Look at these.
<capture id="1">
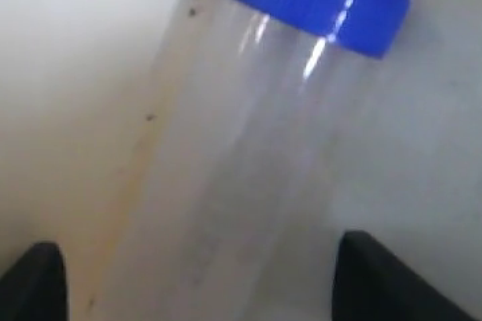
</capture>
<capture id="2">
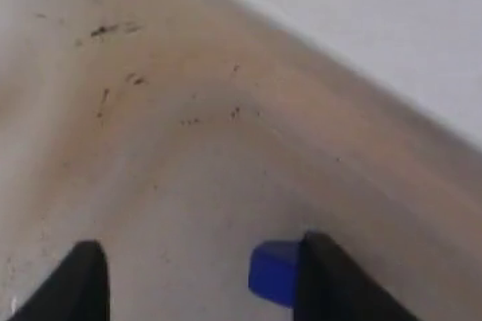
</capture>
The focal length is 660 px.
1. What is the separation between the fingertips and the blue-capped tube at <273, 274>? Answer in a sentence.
The Euclidean distance from the gripper fingertips to the blue-capped tube at <273, 274> is 114 mm.
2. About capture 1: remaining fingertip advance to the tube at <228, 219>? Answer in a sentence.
Depth-wise, along the approach, the tube at <228, 219> lies in front of the fingers by 15 mm.
